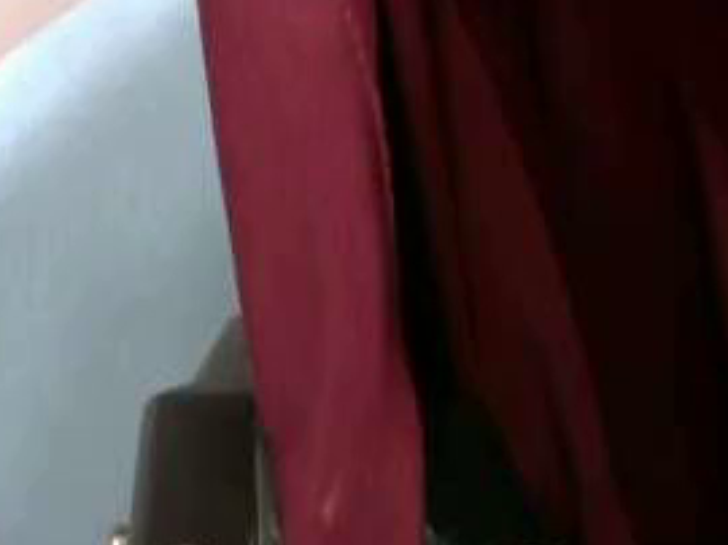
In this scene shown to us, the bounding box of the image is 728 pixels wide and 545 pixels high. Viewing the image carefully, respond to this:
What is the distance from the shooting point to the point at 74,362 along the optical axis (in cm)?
63.3

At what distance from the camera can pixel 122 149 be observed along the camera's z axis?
0.698 m

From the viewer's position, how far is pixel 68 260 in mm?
638

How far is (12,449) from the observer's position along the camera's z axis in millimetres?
577

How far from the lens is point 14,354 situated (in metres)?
0.588

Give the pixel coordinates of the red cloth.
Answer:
(343, 438)
